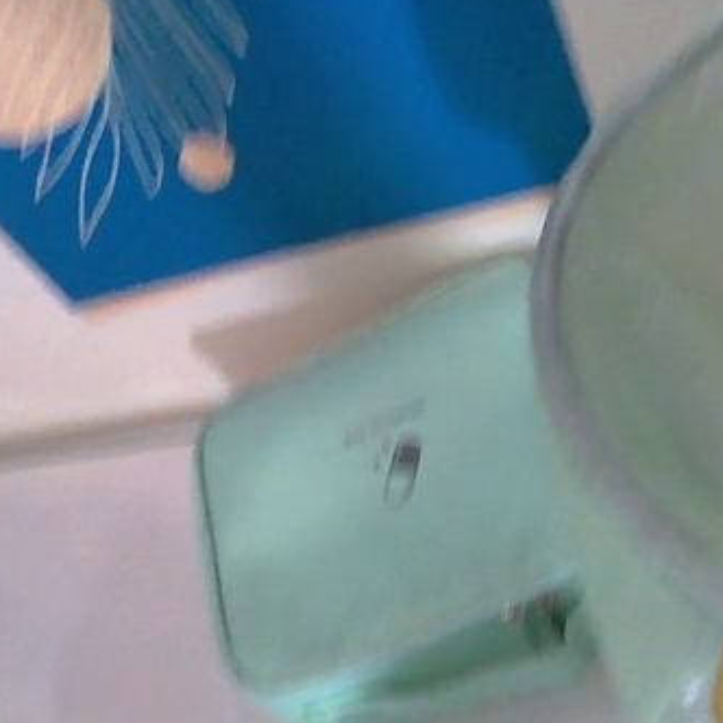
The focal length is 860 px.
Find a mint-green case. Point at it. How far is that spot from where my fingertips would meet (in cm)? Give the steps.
Where the fingertips would meet: at (332, 662), depth ≈ 9.4 cm
Mint-green case: at (395, 580), depth ≈ 43.5 cm
Forward = object depth − fingertip depth = 43.5 − 9.4 = 34.1 cm
Right of the fingertips ≈ 3.7 cm
Down from the fingertips ≈ 8.0 cm
Total distance = √(forward² + right² + down²) = √(34.1² + 3.7² + 8.0²) = 35.2 cm
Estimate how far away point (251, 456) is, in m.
0.535
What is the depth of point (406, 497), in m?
0.468
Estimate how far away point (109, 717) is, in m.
0.571
